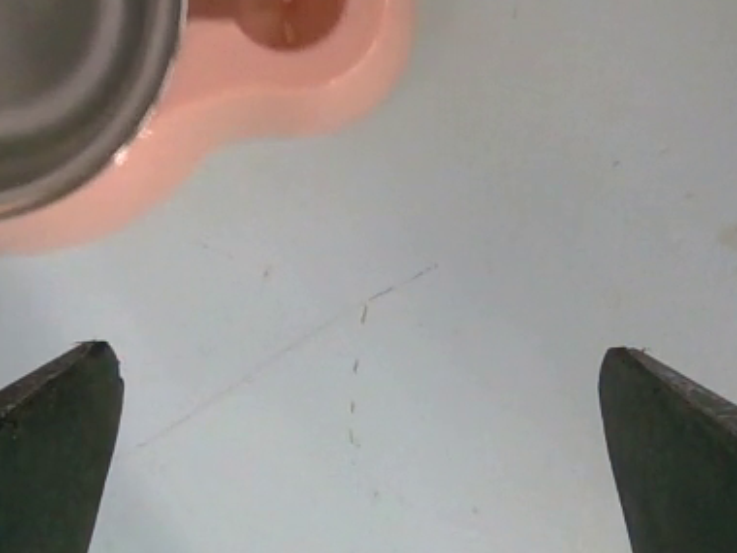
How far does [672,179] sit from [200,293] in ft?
0.560

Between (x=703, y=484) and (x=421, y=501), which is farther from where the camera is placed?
(x=421, y=501)

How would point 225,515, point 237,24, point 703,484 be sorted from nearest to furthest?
point 703,484
point 237,24
point 225,515

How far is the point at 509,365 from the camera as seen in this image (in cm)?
30.3

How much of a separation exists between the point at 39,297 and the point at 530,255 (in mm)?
171

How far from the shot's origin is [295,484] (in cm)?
30.5

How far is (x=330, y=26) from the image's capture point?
227 millimetres

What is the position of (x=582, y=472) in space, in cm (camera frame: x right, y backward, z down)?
(8.1, -31.4, 7.4)

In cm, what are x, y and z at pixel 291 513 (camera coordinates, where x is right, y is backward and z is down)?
(-2.8, -30.8, 8.7)

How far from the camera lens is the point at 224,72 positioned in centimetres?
23.3

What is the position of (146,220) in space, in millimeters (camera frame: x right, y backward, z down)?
(-75, -282, -19)

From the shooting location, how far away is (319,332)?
0.295 metres

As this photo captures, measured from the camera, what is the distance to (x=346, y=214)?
11.32 inches

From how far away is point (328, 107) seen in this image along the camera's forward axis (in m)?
0.280

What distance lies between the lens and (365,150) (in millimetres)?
284

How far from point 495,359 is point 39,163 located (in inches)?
6.56

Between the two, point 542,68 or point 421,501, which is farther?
point 421,501

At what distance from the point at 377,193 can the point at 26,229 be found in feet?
0.390

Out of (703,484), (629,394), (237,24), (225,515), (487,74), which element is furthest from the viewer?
(225,515)

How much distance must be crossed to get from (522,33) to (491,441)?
14.6 cm

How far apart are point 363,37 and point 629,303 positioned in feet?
0.471

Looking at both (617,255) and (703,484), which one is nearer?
(703,484)

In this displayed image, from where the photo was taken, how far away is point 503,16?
0.914ft
